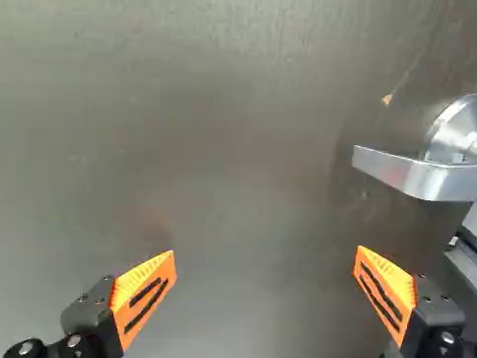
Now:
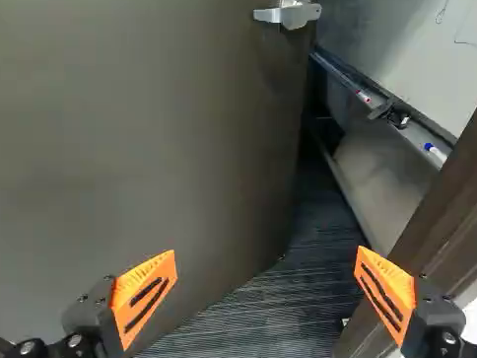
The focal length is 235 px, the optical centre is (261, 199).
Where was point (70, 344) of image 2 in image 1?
on the gripper
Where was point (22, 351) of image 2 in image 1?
on the gripper
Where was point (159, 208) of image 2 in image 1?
hidden
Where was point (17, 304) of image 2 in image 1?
out of view
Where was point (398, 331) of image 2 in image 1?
on the gripper
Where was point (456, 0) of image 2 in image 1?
out of view
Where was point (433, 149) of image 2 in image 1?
out of view
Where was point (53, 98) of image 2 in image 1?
out of view
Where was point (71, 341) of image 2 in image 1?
on the gripper
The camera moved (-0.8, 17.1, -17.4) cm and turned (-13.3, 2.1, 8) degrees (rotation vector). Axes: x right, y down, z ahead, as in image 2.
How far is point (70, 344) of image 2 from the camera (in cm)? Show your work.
Match in image 1: it moves with the camera, so can't triangulate
Depth ≈ 9.9 cm
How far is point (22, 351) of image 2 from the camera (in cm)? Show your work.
Match in image 1: it moves with the camera, so can't triangulate
Depth ≈ 9.9 cm
